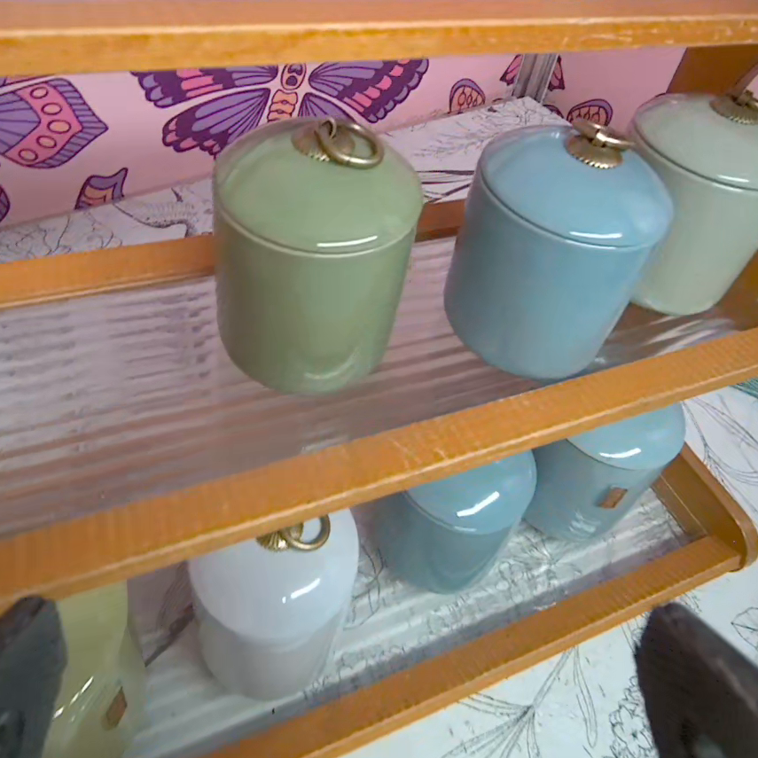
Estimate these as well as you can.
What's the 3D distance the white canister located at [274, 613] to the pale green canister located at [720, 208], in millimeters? Just about 248 mm.
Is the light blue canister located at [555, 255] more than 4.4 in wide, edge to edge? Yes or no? No.
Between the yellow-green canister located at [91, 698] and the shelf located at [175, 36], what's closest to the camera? The shelf, by the look of it.
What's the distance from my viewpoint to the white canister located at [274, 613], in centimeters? Looks like 24.2 cm.
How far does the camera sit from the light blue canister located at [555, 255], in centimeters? 21.7 cm or so.
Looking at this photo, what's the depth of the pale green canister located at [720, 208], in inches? About 10.2 in from the camera.
